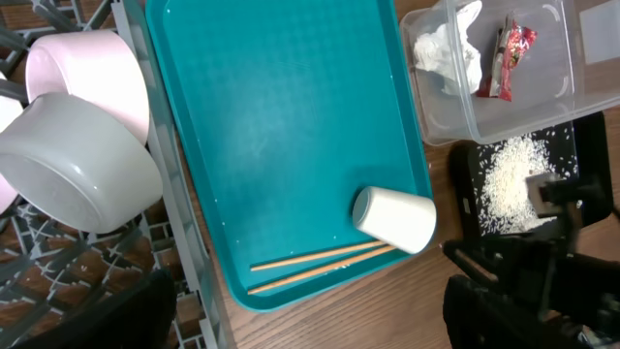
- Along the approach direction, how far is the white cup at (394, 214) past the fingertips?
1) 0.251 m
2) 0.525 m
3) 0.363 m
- 1) 0.251 m
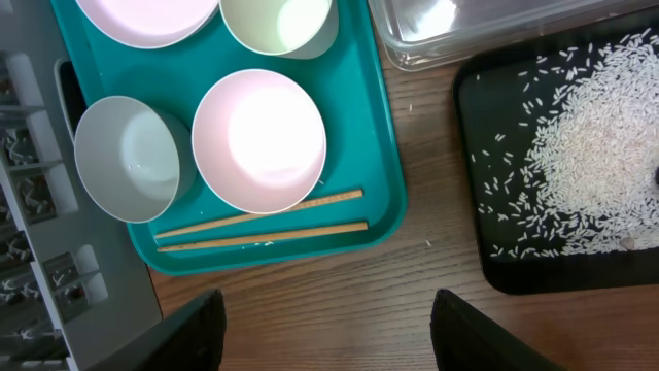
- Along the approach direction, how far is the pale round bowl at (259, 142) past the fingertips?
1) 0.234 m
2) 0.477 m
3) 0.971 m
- 1) 0.234 m
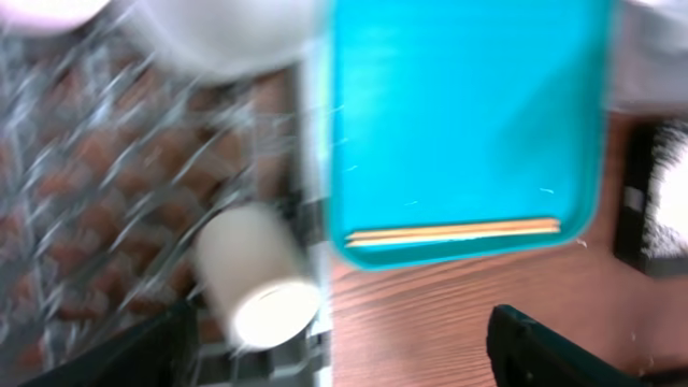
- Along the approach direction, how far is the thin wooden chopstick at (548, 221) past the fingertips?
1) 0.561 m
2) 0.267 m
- 2) 0.267 m
